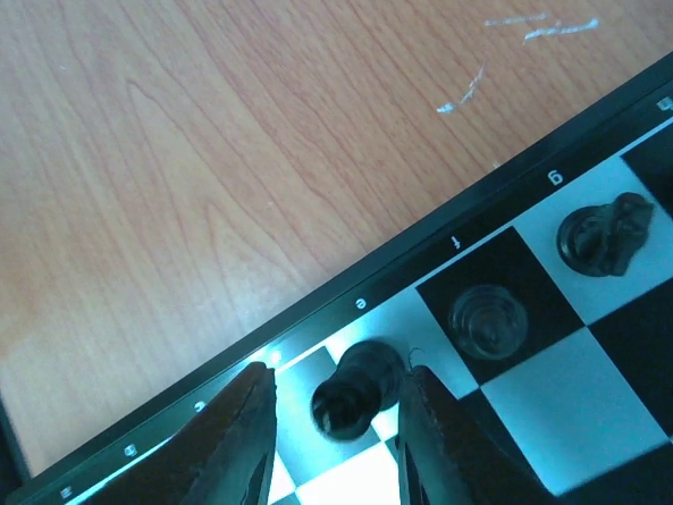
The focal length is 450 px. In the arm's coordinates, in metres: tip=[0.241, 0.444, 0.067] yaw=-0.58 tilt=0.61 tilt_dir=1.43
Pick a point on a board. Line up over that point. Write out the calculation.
Board: pixel (506, 194)
Spot straight below the gripper: (341, 389)
Error right in the picture ≈ 0.037 m
Error up in the picture ≈ 0.047 m
Picture right, in the arm's axes = (cos(yaw), sin(yaw)) = (cos(-0.58), sin(-0.58)) = (0.836, -0.548)
Picture up, in the arm's axes = (-sin(yaw), cos(yaw)) = (0.548, 0.836)
Move = error right × picture right + error up × picture up = 0.037 × (0.836, -0.548) + 0.047 × (0.548, 0.836) = (0.057, 0.019) m
Target = tip + move = (0.241, 0.444) + (0.057, 0.019) = (0.298, 0.463) m
Length of the move = √(0.057² + 0.019²) = 0.060 m
Lined up to begin with (within 0.02 m)? 0.060 ≥ 0.02, so no
